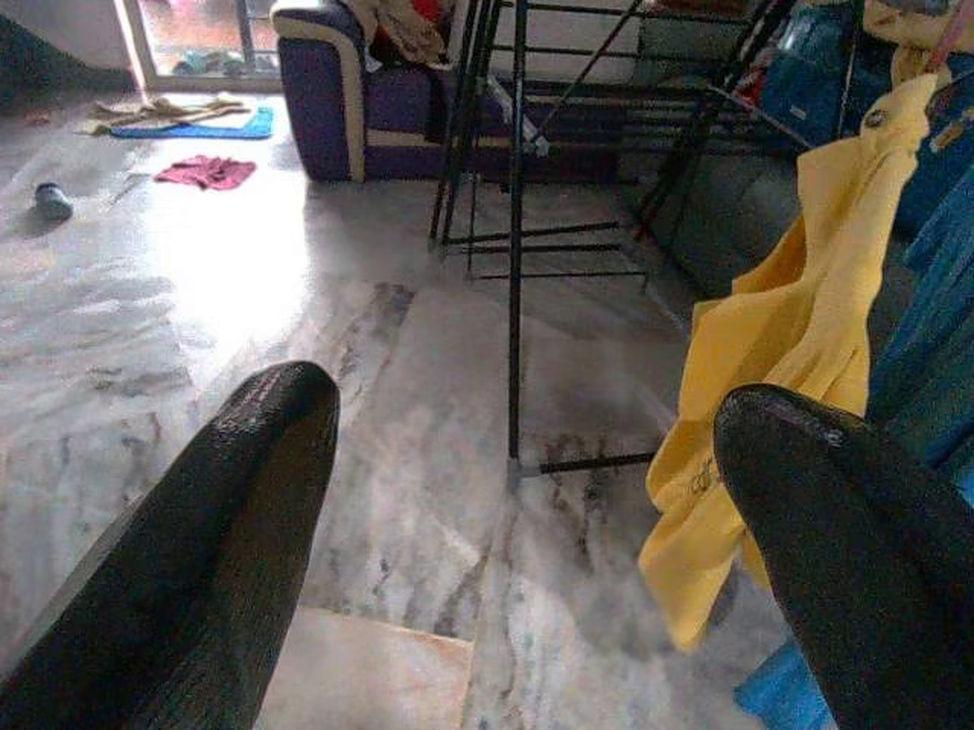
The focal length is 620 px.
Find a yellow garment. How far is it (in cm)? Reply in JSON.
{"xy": [789, 327], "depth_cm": 42.0}
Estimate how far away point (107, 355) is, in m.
1.192
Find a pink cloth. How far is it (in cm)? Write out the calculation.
Location: (218, 174)
Edge pixels: (169, 168), (247, 177)
Span in the image = √((247 − 169)² + (177 − 168)²) = 79 px
True span ≈ 23.4 cm
Distance from the camera = focal length × true span / span in the image = 620 × 23.4 / 79 = 183.6 cm
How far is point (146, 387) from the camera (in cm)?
113.7
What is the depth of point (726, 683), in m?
0.827
